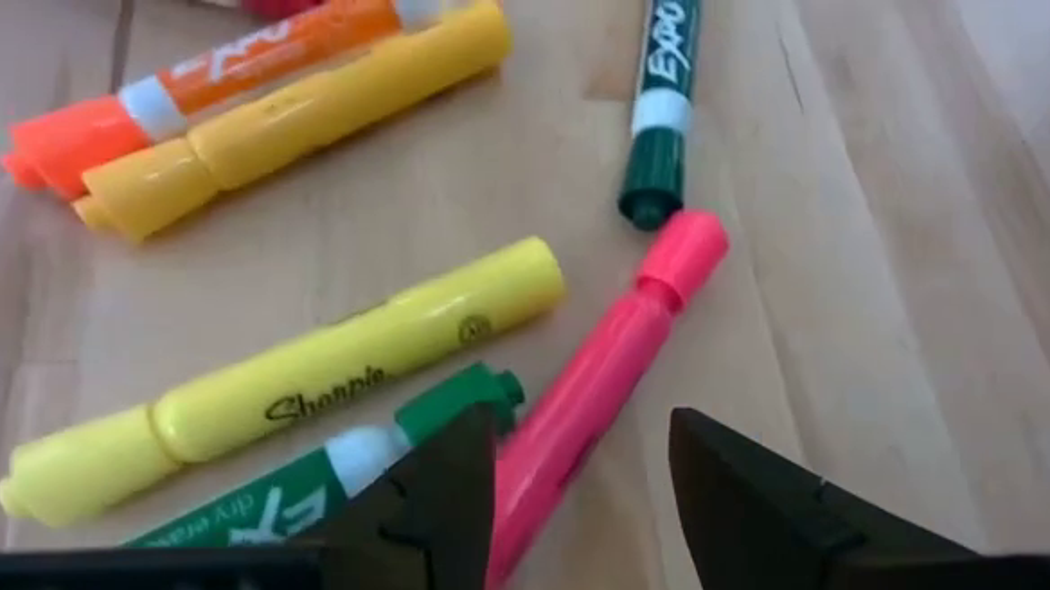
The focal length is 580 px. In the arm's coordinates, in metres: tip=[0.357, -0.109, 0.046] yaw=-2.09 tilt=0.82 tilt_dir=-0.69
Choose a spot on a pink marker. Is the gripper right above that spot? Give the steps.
Pink marker: at (606, 389)
Going straight down, the gripper lands at: (564, 460)
Error right in the image ≈ 0.011 m
Error up in the image ≈ 0.017 m
Image right, in the arm's axes = (cos(yaw), sin(yaw)) = (cos(-2.09), sin(-2.09)) = (-0.496, -0.868)
Image up, in the arm's axes = (-sin(yaw), cos(yaw)) = (0.868, -0.496)
Move = error right · image right + error up · image up = 0.011 · (-0.496, -0.868) + 0.017 · (0.868, -0.496) = (0.009, -0.018) m
New position = tip + move = (0.357, -0.109) + (0.009, -0.018) = (0.366, -0.127) m
Length of the move = √(0.009² + (-0.018)²) = 0.02012 m
Lined up (within 0.02 m)? 0.02012 ≥ 0.02, so no
